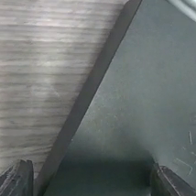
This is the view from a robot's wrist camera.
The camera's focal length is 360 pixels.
The depth of the switch @ 174,101 is 148mm.
The distance from the camera to point 166,64 comes out to 146mm.
Comparing point 169,21 with point 195,13, the nearer to the camera is point 169,21.
From where the picture was taken, point 95,65 is about 160mm away.
Point 42,195 is at a depth of 136mm.
